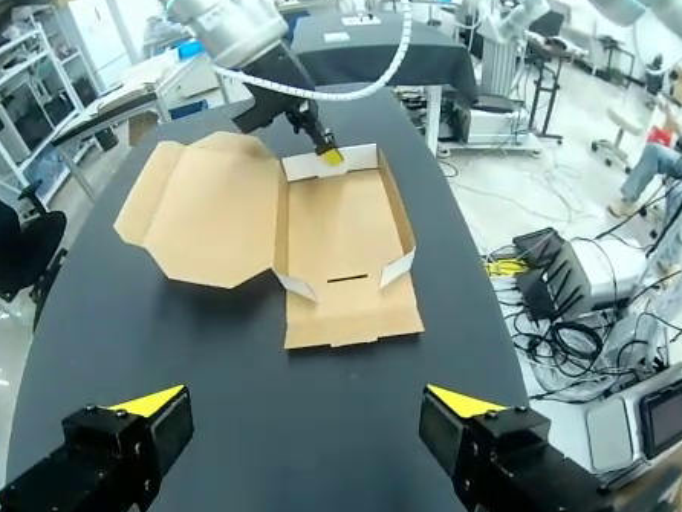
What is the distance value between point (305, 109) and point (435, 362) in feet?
1.036

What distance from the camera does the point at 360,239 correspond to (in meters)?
0.404

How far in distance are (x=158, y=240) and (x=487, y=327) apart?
0.366 meters

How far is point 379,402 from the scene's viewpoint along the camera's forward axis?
0.279 m

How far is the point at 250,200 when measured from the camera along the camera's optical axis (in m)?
0.381

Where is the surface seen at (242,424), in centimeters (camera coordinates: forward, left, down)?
(27.2, 9.3, 16.3)

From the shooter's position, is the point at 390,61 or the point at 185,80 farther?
the point at 185,80

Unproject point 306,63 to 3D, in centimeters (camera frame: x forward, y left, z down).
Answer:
(107.7, 11.1, -74.5)

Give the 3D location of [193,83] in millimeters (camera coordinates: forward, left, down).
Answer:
(2999, 1595, -2010)

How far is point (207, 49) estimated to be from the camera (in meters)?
0.291

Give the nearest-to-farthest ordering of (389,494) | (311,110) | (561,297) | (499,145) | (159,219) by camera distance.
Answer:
(389,494) < (159,219) < (311,110) < (561,297) < (499,145)

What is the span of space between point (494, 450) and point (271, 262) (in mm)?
300

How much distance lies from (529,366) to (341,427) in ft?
2.996

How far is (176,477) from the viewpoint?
0.764 ft

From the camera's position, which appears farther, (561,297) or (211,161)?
(561,297)

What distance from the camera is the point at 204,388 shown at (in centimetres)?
29.6

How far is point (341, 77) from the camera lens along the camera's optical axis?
3.714 ft

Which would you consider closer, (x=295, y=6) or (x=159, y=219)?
(x=159, y=219)

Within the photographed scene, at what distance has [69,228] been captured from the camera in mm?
1777

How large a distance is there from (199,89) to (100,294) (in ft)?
11.536

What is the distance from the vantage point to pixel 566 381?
82.1 centimetres

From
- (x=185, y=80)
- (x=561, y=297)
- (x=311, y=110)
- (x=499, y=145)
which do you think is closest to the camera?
(x=311, y=110)

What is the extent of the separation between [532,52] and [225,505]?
13.358 feet
